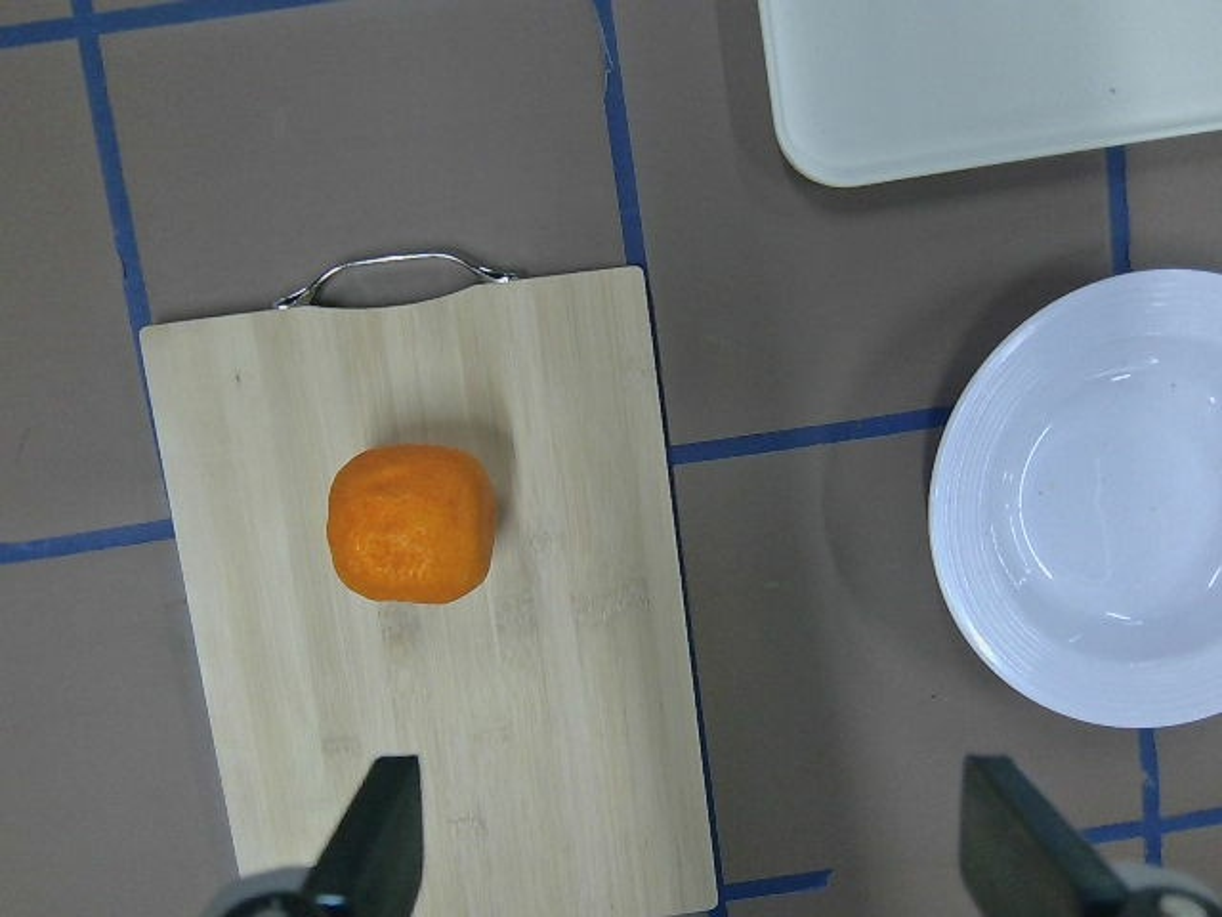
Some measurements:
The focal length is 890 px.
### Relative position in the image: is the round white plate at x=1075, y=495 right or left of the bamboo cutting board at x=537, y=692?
Right.

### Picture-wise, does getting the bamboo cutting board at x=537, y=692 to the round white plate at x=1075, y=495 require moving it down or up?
Up.

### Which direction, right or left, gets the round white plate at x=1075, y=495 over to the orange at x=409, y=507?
Left.

